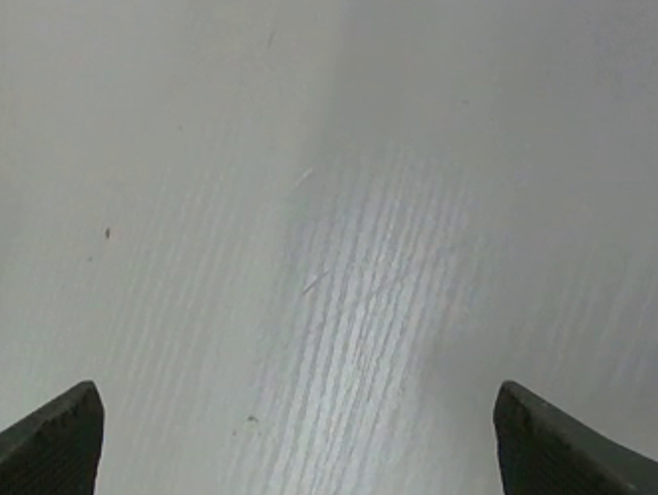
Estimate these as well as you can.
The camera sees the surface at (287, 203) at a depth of 24.3 centimetres.
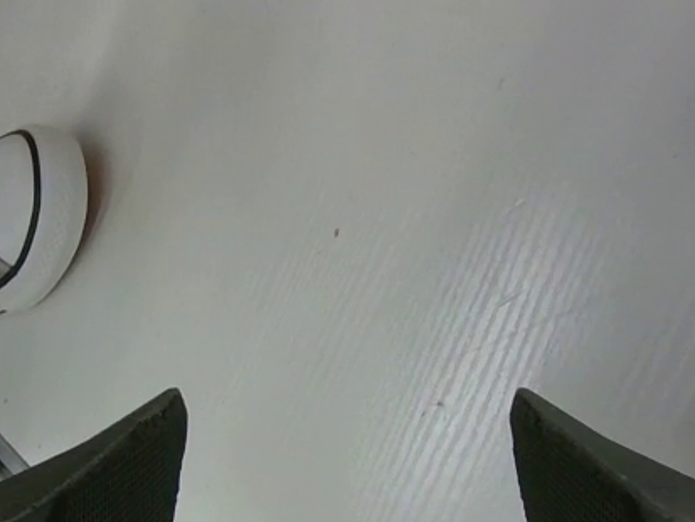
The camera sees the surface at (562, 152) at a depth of 22.9 centimetres.
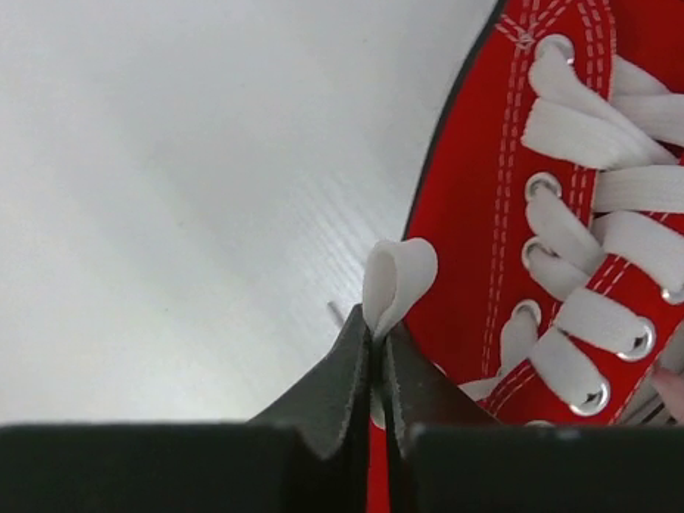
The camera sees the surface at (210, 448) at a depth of 3.5 centimetres.
